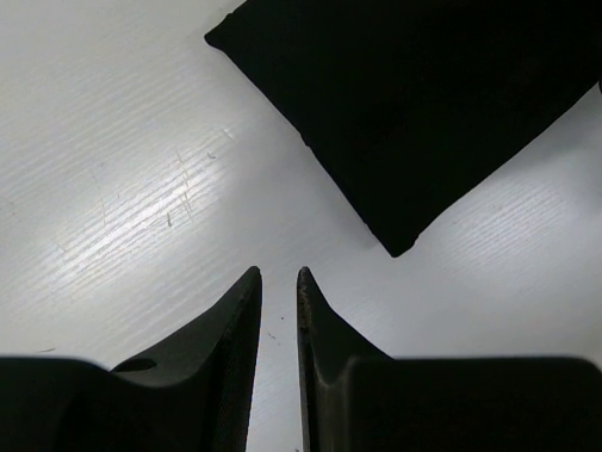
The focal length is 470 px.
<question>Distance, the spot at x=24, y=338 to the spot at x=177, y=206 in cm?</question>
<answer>The distance from the spot at x=24, y=338 to the spot at x=177, y=206 is 12.9 cm.</answer>
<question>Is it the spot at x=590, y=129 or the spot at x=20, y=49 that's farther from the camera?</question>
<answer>Looking at the spot at x=590, y=129 and the spot at x=20, y=49, the one further back is the spot at x=590, y=129.</answer>
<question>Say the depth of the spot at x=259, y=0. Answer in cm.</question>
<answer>The camera is separated from the spot at x=259, y=0 by 28.3 cm.</answer>
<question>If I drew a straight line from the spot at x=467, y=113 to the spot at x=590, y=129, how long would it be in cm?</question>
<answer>The direct distance between the spot at x=467, y=113 and the spot at x=590, y=129 works out to 9.5 cm.</answer>
